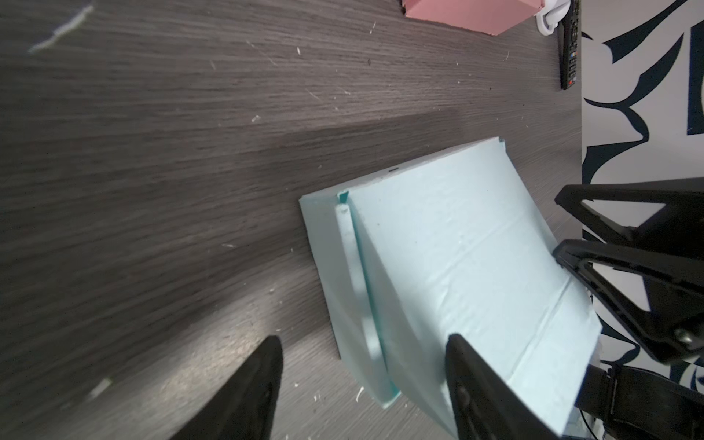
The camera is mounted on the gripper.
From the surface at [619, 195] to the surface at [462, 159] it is 121mm.
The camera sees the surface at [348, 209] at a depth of 89mm.
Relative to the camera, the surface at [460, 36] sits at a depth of 220mm.
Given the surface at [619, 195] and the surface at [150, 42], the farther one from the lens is the surface at [619, 195].
